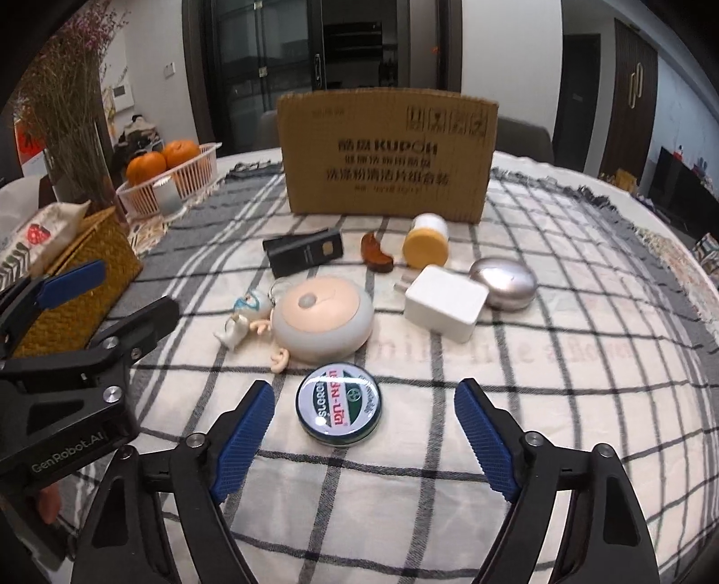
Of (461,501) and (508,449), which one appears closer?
(508,449)

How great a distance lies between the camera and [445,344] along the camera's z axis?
189mm

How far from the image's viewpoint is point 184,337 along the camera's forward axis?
19.9 centimetres

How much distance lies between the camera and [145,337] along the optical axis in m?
0.088

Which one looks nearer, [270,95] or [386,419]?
[386,419]

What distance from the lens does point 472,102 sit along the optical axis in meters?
0.195

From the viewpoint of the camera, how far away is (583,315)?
200 mm

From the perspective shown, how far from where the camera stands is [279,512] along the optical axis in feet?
0.373

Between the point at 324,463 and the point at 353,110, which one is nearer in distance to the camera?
the point at 324,463

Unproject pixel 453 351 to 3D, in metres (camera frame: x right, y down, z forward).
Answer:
(0.062, 0.030, 0.184)

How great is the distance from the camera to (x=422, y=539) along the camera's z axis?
0.102 metres

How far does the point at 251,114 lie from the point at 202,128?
338mm

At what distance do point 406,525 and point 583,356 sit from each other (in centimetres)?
18.4

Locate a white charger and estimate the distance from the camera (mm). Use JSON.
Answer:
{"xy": [446, 302], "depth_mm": 186}

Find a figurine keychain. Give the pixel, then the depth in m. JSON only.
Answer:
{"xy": [245, 314], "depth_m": 0.189}

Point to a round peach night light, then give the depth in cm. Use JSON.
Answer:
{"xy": [322, 318], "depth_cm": 16.9}

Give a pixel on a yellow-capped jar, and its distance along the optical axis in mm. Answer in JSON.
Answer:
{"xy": [426, 241], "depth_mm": 222}

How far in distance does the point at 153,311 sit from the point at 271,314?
0.347 ft

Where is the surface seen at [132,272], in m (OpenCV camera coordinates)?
(-0.290, -0.047, 0.255)

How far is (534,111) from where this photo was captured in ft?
3.319

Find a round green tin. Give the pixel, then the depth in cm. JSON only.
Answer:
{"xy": [339, 404], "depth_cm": 14.2}

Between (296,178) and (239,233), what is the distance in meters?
0.098

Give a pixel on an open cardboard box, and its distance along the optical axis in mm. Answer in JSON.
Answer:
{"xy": [388, 152], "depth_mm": 251}
